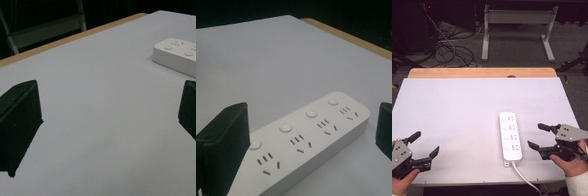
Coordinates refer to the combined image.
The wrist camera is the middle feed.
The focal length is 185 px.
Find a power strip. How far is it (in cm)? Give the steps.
Position in the image: (305, 140)
Edge pixels: (273, 122), (310, 172)
Size in the image = sqrt((310 - 273)^2 + (172 - 122)^2) = 62 px
Actual size ≈ 7.1 cm
Depth = focal length * actual size / size in the image = 185 * 7.1 / 62 = 21.2 cm
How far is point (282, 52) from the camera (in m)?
0.45
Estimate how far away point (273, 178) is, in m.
0.17
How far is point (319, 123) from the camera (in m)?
0.23
